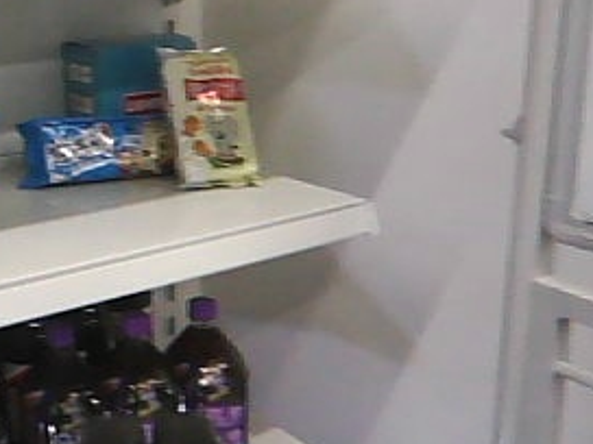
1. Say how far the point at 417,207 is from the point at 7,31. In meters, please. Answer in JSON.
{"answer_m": 0.529}
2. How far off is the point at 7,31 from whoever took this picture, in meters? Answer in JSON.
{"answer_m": 1.199}
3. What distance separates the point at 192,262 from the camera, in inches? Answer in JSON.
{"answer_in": 38.1}
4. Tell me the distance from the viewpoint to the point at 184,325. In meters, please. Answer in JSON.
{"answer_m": 1.236}
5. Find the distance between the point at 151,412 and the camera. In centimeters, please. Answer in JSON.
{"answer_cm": 105.1}
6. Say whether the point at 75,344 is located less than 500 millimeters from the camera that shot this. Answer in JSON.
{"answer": false}
